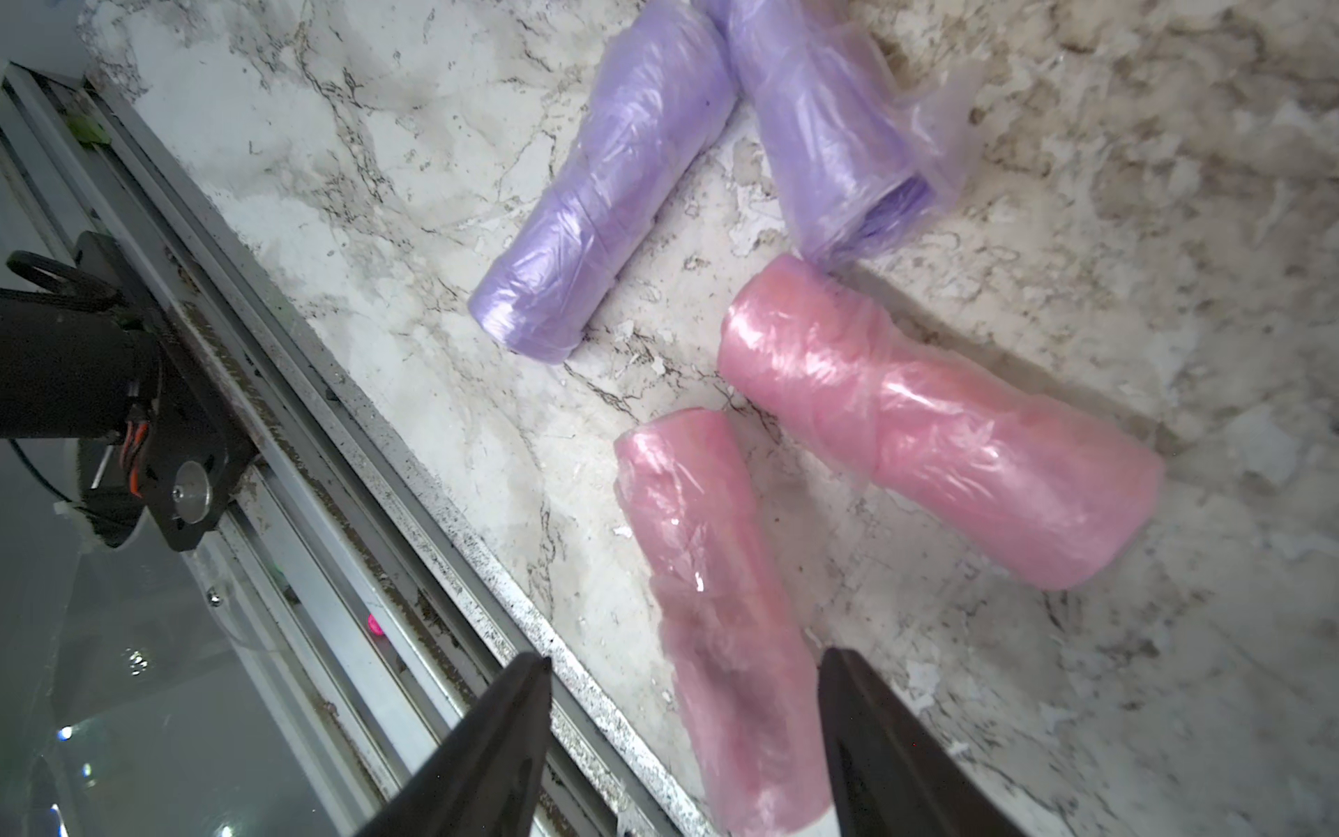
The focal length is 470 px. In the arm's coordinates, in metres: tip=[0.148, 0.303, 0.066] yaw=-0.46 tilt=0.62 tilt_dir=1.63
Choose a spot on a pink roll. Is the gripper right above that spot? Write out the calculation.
Pink roll: pixel (717, 564)
Where the gripper would land: (708, 636)
Error right in the image ≈ 0.002 m
Error up in the image ≈ 0.017 m
Image right, in the arm's axes = (cos(yaw), sin(yaw)) = (cos(-0.46), sin(-0.46)) = (0.896, -0.444)
Image up, in the arm's axes = (-sin(yaw), cos(yaw)) = (0.444, 0.896)
Move = error right * image right + error up * image up = 0.002 * (0.896, -0.444) + 0.017 * (0.444, 0.896) = (0.009, 0.014) m
New position = tip + move = (0.148, 0.303) + (0.009, 0.014) = (0.157, 0.317) m
Distance to move = sqrt(0.009^2 + 0.014^2) = 0.017 m
Lined up (within 0.02 m)? 0.017 < 0.02, so yes
